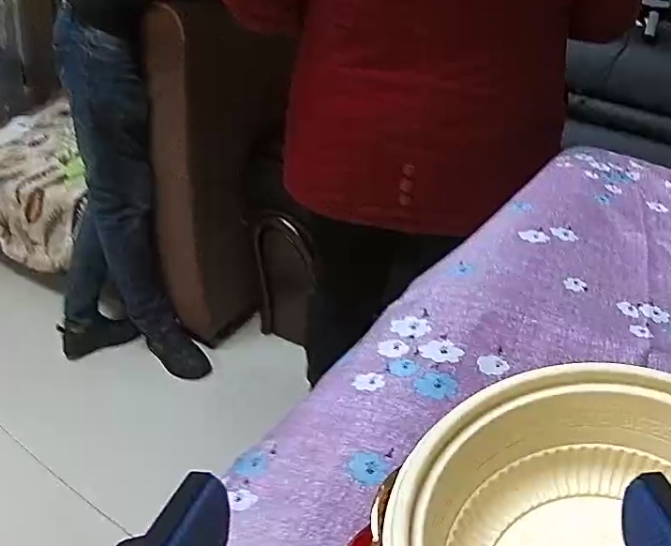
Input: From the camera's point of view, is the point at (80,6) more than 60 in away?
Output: No
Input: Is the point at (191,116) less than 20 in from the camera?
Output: No
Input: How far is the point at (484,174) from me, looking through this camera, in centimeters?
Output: 75.3 cm
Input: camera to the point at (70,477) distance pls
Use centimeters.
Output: 121.3 cm
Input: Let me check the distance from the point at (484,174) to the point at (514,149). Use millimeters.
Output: 55 mm
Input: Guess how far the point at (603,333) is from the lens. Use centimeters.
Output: 38.6 cm
